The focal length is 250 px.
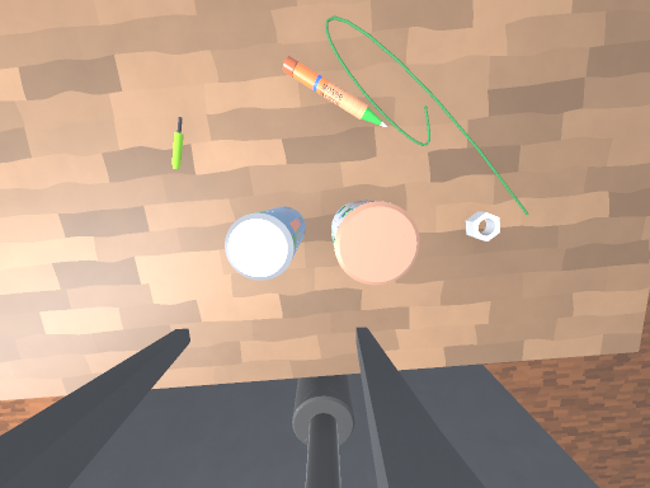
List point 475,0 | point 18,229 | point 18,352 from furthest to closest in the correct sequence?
point 18,352 → point 18,229 → point 475,0

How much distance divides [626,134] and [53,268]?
0.744 m

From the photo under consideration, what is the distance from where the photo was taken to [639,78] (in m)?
0.285

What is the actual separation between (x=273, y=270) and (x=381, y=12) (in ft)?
1.007

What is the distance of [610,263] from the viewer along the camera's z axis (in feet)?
1.074

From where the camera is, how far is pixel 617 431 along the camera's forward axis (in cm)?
121.2

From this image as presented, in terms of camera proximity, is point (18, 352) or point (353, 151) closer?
point (353, 151)

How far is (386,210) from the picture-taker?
0.204 metres

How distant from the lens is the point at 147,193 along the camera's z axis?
308 mm

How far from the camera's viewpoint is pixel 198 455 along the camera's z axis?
0.550m

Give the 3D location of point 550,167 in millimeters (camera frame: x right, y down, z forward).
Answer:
(279, -95, 304)

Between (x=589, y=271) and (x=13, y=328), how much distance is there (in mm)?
793

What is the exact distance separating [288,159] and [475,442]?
0.685m

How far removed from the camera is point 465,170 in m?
0.304

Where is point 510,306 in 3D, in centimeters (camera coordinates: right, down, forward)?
(25.7, 8.7, 33.8)

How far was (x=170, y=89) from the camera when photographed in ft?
0.937

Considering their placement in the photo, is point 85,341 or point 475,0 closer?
point 475,0
